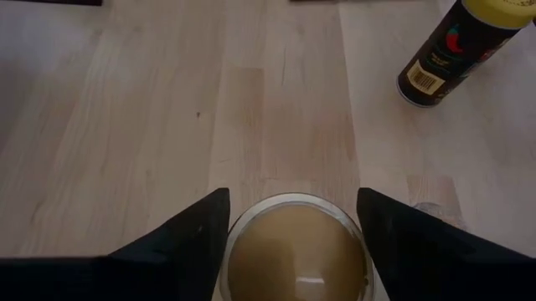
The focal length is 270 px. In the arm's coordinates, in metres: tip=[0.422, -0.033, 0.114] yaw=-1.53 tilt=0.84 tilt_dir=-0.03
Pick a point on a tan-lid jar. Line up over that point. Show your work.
Tan-lid jar: pixel (297, 251)
Where the gripper would land: (295, 200)
Gap right in the picture ≈ 0.000 m
Gap up in the picture ≈ -0.019 m
Picture right, in the arm's axes = (cos(yaw), sin(yaw)) = (cos(-1.53), sin(-1.53)) = (0.041, -0.999)
Picture up, in the arm's axes = (-sin(yaw), cos(yaw)) = (0.999, 0.041)
Move = gap right · picture right + gap up · picture up = 0.000 · (0.041, -0.999) + (-0.019) · (0.999, 0.041) = (-0.019, -0.001) m
Goal = tip + move = (0.422, -0.033) + (-0.019, -0.001) = (0.403, -0.034) m
Distance to move = √((-0.019)² + (-0.001)²) = 0.019 m
Lined up to begin with (within 0.02 m)? 0.019 < 0.02, so yes
